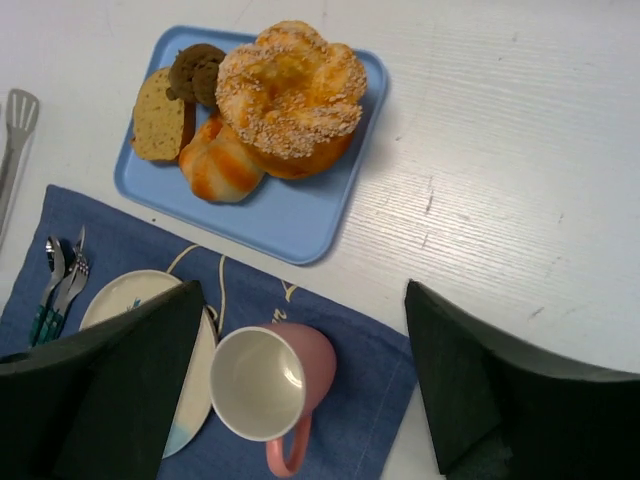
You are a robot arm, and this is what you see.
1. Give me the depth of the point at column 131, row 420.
Close to 9 centimeters.
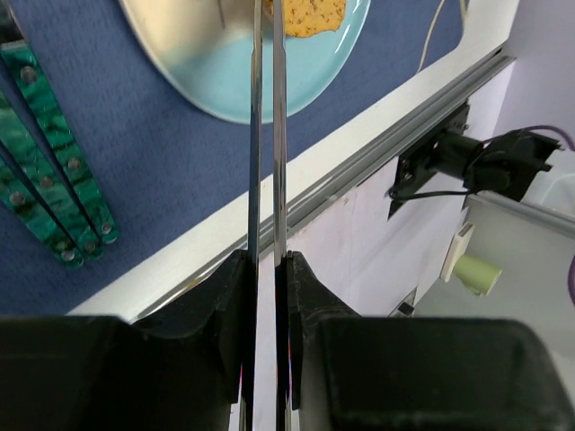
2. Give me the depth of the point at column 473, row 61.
Close to 52 centimeters.
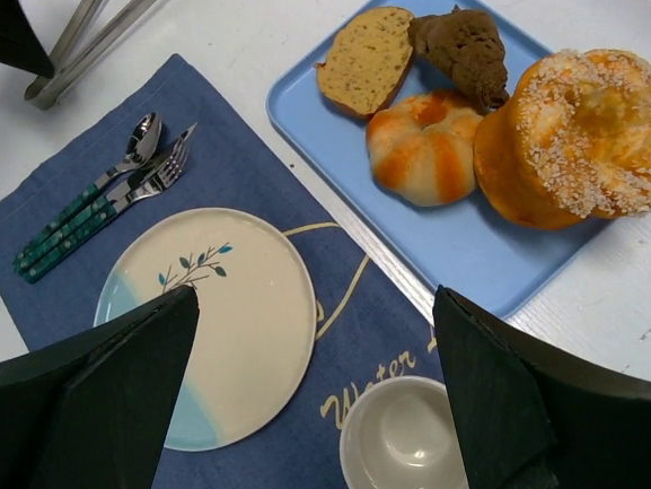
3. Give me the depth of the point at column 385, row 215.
Close to 38 centimeters.
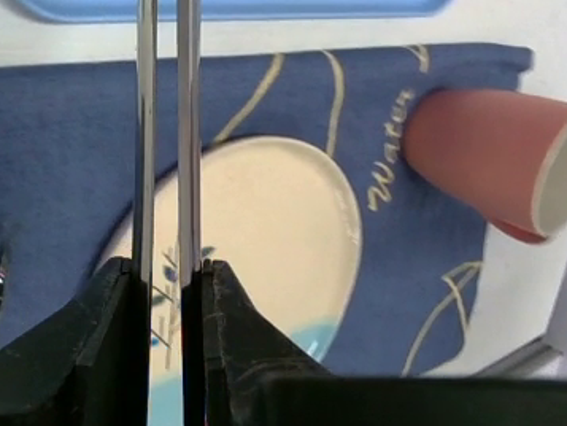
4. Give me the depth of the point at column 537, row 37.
Close to 53 centimeters.
